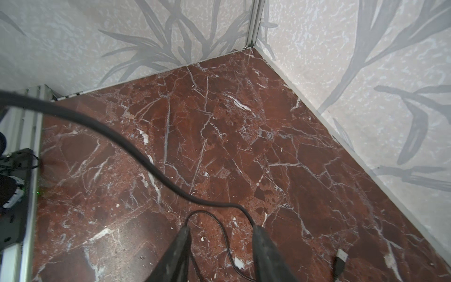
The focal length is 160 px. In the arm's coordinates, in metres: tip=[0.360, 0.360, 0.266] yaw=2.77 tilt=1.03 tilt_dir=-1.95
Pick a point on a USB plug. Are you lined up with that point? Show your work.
USB plug: pixel (341, 258)
Going straight down, the gripper lands at: (214, 244)
Error right in the picture: about 0.242 m
Error up in the picture: about -0.023 m
Picture right, in the arm's axes = (cos(yaw), sin(yaw)) = (cos(2.77), sin(2.77)) = (-0.932, 0.363)
Picture up, in the arm's axes = (-sin(yaw), cos(yaw)) = (-0.363, -0.932)
Move = error right * picture right + error up * picture up = 0.242 * (-0.932, 0.363) + (-0.023) * (-0.363, -0.932) = (-0.217, 0.109) m
Target = tip + move = (0.360, 0.360) + (-0.217, 0.109) = (0.143, 0.469) m
Length of the move = sqrt((-0.217)^2 + 0.109^2) = 0.243 m
Lined up (within 0.02 m)? 0.243 >= 0.02, so no
